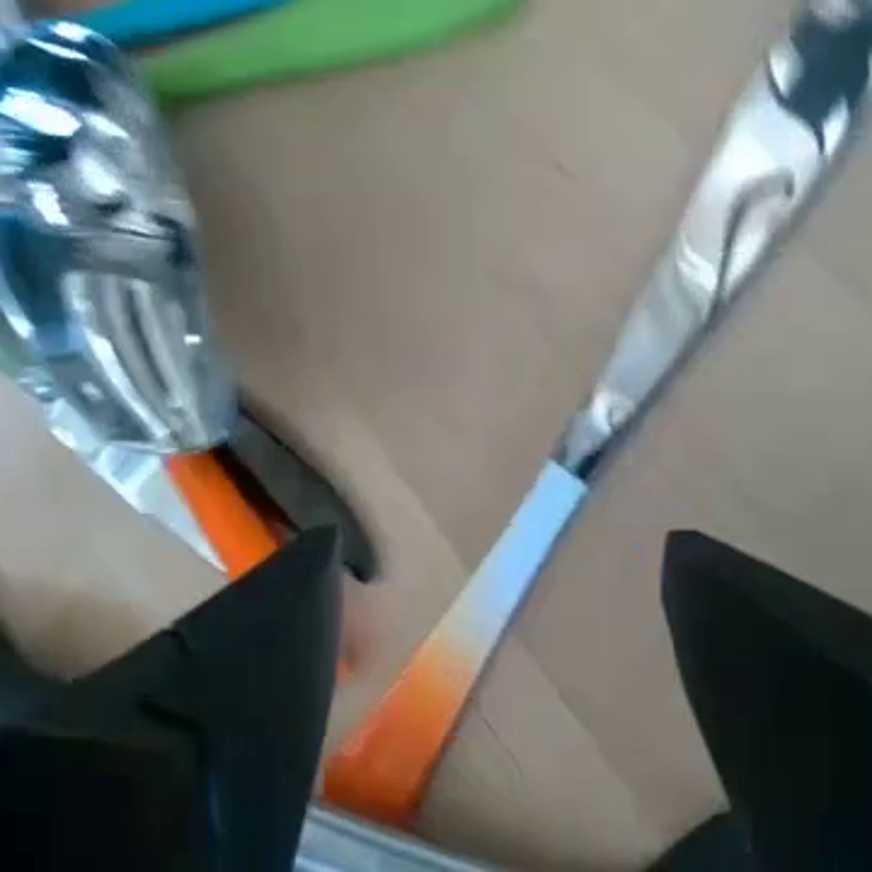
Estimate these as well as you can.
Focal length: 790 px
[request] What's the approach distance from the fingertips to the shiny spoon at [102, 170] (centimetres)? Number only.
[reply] 9.6
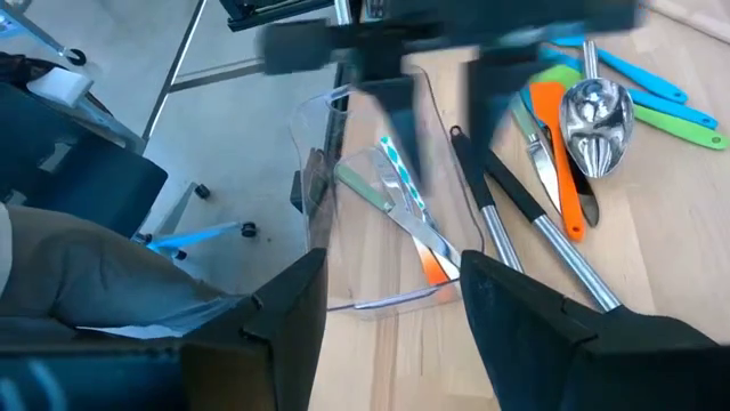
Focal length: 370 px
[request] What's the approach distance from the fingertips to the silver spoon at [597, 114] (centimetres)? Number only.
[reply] 30.1
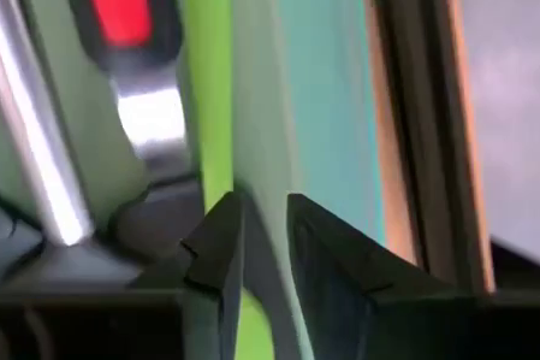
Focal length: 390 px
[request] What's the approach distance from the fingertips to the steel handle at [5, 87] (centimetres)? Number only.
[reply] 0.9
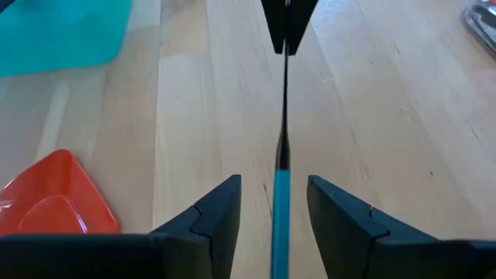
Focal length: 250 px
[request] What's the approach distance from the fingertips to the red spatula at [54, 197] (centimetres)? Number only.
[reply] 4.2
